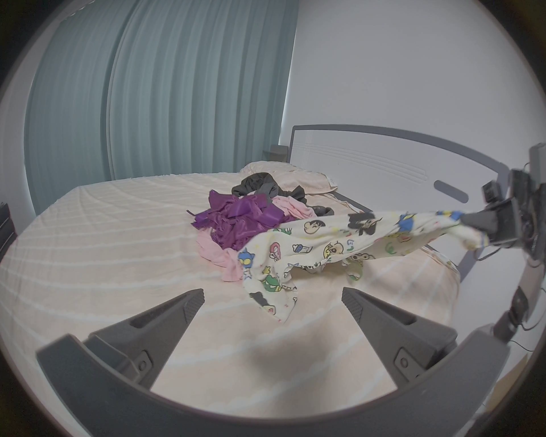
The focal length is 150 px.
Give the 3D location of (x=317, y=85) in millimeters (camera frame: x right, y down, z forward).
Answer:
(361, -1050, 893)

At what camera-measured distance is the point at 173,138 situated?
1070 millimetres

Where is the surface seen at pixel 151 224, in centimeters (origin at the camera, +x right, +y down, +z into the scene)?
(-39.9, 1.9, 40.3)

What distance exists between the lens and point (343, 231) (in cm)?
23.0

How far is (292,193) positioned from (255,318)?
20.41 inches

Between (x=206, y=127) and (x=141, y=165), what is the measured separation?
2.312 ft

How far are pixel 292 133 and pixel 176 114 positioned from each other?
1064 millimetres

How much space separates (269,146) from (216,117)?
66.9 centimetres

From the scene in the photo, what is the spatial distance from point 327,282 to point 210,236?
1.002 feet

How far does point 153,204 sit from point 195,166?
2.973 feet

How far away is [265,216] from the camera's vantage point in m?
0.35

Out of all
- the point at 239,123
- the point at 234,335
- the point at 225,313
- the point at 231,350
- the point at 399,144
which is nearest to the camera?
the point at 231,350

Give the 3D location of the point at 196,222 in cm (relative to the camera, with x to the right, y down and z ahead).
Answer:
(-24.4, 1.2, 44.5)

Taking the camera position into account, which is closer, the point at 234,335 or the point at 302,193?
the point at 234,335

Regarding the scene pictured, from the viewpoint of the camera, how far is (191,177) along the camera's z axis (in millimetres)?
925

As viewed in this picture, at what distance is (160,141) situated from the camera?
40.47 inches

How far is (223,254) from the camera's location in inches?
12.56

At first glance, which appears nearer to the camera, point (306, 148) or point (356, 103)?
point (356, 103)

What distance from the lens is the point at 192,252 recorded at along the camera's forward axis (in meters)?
0.33

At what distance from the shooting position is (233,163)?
1.43 m

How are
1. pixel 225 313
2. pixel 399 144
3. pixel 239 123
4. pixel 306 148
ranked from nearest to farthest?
1. pixel 225 313
2. pixel 399 144
3. pixel 306 148
4. pixel 239 123

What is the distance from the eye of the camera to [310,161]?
1082mm

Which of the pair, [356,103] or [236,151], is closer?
[356,103]
